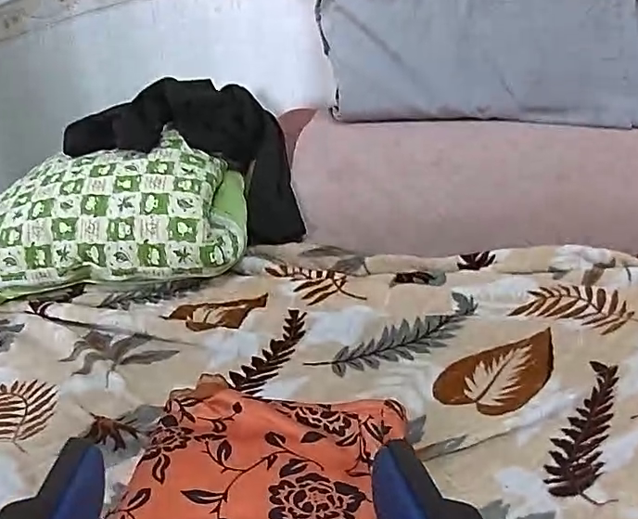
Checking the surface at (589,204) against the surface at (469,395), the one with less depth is the surface at (469,395).
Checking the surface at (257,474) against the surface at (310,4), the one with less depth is the surface at (257,474).
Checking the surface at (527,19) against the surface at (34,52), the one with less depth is the surface at (527,19).
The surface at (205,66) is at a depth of 1.138 meters.
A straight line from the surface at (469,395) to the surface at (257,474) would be 0.271 meters long.
